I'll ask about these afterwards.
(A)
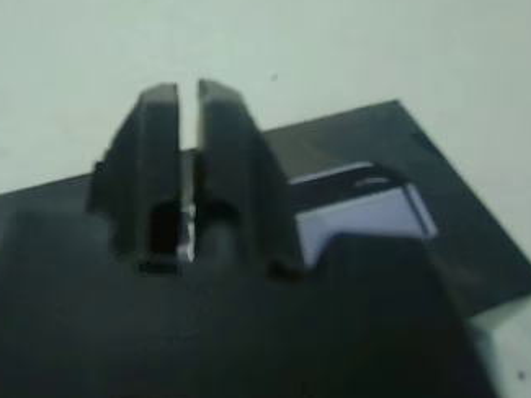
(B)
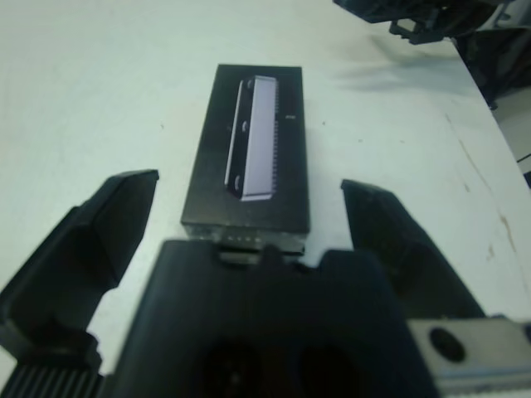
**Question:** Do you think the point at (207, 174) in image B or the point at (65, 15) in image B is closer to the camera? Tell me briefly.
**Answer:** It's the point at (207, 174) in image B.

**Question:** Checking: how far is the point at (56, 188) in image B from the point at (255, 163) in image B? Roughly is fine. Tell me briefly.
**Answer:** The distance is about 13 cm.

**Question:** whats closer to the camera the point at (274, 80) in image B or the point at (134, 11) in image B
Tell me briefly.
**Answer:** Going with the point at (274, 80) in image B.

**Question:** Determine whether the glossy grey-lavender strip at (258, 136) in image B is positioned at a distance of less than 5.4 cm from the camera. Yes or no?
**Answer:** no

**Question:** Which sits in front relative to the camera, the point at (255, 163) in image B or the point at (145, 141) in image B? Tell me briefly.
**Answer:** Looks like the point at (255, 163) in image B.

